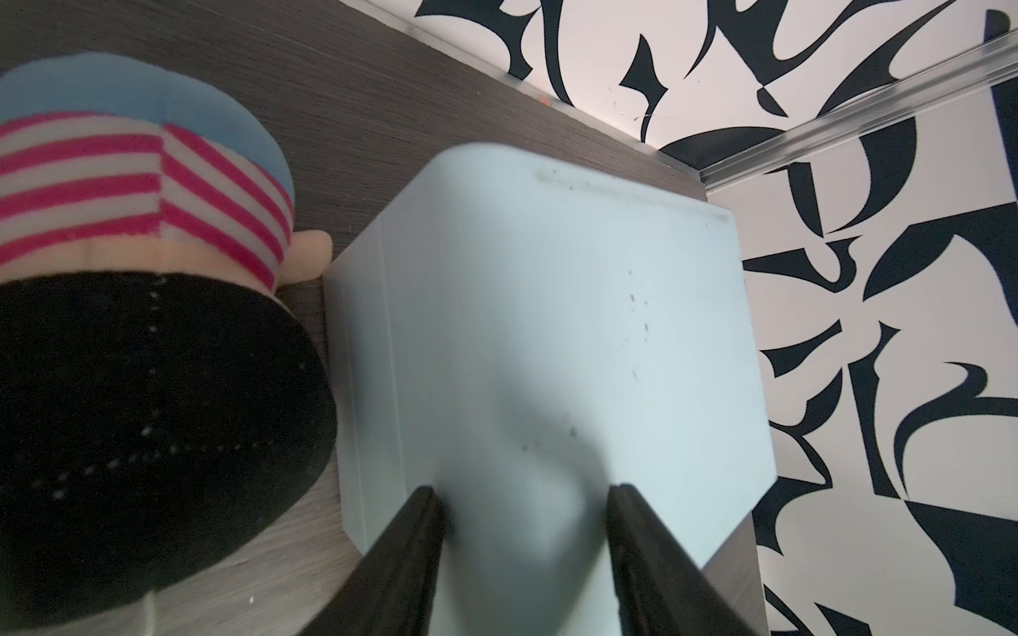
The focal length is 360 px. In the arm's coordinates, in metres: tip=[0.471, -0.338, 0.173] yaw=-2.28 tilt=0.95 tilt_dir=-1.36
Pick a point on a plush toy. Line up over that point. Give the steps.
Plush toy: pixel (167, 412)
Where the gripper would land: (517, 507)
Gap right in the image ≈ -0.075 m
Gap up in the image ≈ 0.025 m
Image right, in the arm's axes = (cos(yaw), sin(yaw)) = (cos(-2.28), sin(-2.28)) = (-0.651, -0.759)
Image up, in the arm's axes = (-sin(yaw), cos(yaw)) = (0.759, -0.651)
Move = gap right × image right + gap up × image up = -0.075 × (-0.651, -0.759) + 0.025 × (0.759, -0.651) = (0.068, 0.041) m
Target = tip + move = (0.471, -0.338) + (0.068, 0.041) = (0.539, -0.297) m
Length of the move = √(0.068² + 0.041²) = 0.079 m
Already lined up (within 0.02 m)? 0.079 ≥ 0.02, so no
